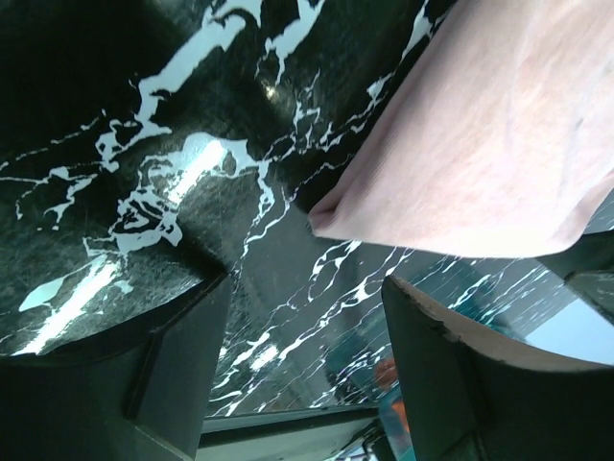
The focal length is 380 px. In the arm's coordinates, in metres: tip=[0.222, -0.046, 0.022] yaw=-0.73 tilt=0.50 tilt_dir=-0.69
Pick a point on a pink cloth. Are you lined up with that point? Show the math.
Pink cloth: at (484, 160)
Spot straight below the gripper: (285, 253)
Error right in the image ≈ 0.074 m
Error up in the image ≈ 0.039 m
Image right, in the arm's axes = (cos(yaw), sin(yaw)) = (cos(-0.73), sin(-0.73)) = (0.745, -0.667)
Image up, in the arm's axes = (-sin(yaw), cos(yaw)) = (0.667, 0.745)
Move = error right × image right + error up × image up = 0.074 × (0.745, -0.667) + 0.039 × (0.667, 0.745) = (0.081, -0.020) m
Goal = tip + move = (0.222, -0.046) + (0.081, -0.020) = (0.303, -0.066) m
Length of the move = √(0.081² + (-0.020)²) = 0.083 m
Lined up (within 0.02 m)? 0.083 ≥ 0.02, so no
